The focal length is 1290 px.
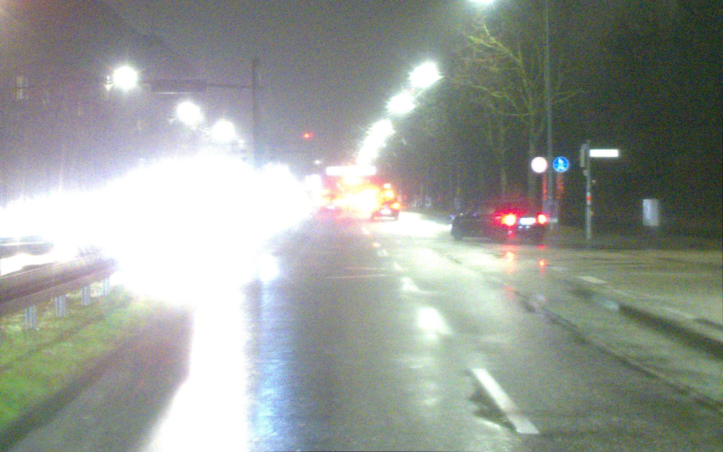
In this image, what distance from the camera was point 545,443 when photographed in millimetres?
8226

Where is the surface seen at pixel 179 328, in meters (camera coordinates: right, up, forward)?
(-2.08, -1.23, 14.94)

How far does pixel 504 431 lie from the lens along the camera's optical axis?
8.61 metres

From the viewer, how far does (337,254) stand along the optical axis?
138ft

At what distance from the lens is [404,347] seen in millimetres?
13266

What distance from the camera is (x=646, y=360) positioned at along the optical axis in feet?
40.6

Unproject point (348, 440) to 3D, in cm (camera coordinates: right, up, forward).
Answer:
(-7, -140, 832)

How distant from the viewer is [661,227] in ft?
176

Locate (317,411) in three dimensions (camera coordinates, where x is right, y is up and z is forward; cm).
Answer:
(-30, -137, 937)

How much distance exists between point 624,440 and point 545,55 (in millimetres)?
51013

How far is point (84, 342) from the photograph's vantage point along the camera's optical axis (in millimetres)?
11766

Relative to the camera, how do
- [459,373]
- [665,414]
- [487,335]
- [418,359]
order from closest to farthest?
1. [665,414]
2. [459,373]
3. [418,359]
4. [487,335]

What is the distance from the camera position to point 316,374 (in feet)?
36.9

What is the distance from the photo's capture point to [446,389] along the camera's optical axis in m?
10.4

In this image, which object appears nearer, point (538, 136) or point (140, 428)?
point (140, 428)

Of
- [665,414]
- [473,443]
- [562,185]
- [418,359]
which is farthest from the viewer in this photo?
[562,185]

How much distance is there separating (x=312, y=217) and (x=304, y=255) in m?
1.28

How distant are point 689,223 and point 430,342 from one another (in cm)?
4397

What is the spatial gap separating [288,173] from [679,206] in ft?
80.0

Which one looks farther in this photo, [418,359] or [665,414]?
[418,359]

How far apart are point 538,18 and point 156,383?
47.3 metres

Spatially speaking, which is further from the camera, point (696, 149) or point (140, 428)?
point (696, 149)

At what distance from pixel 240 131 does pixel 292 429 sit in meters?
33.8
